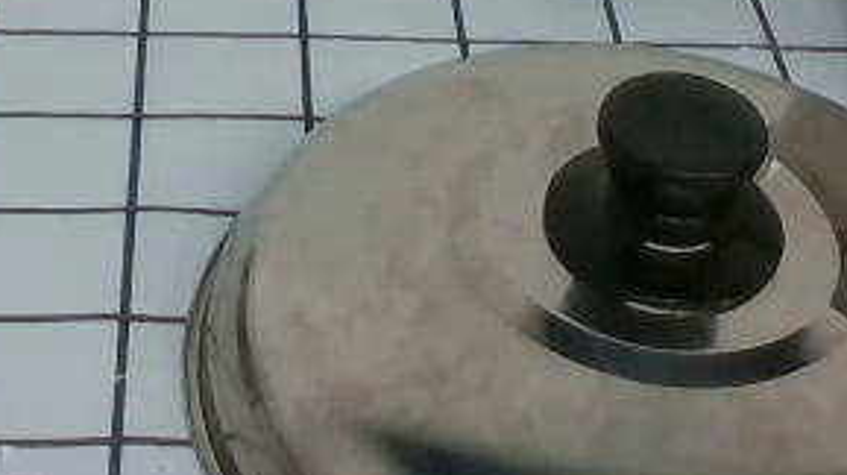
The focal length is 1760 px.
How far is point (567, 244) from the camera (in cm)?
38.8
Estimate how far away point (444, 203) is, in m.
0.407
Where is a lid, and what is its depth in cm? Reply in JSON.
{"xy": [605, 365], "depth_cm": 36.3}
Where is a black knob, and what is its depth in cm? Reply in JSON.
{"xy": [684, 139], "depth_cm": 37.4}
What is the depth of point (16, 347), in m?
0.422
